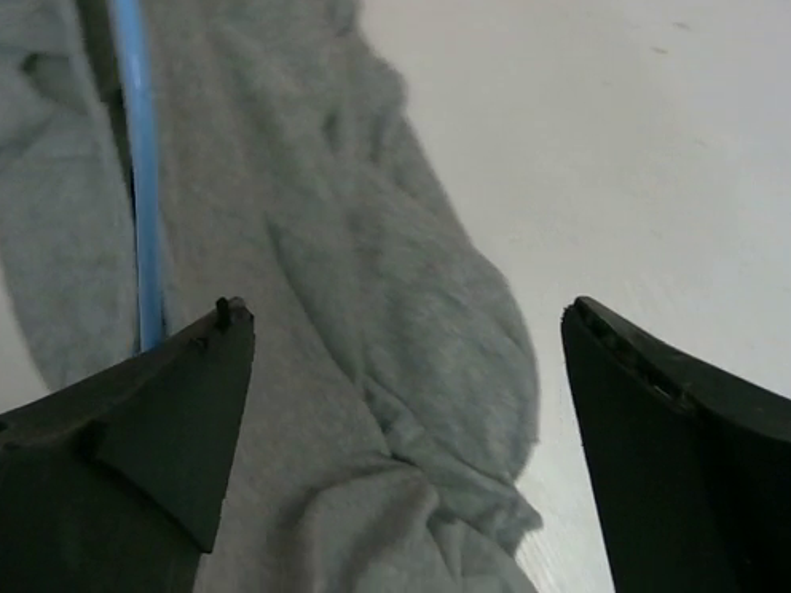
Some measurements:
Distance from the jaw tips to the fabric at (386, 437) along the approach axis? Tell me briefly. About 5.3 cm, forward only.
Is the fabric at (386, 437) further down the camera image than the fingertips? Yes.
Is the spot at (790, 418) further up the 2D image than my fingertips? No.
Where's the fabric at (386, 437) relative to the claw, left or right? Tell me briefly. The fabric at (386, 437)? left.
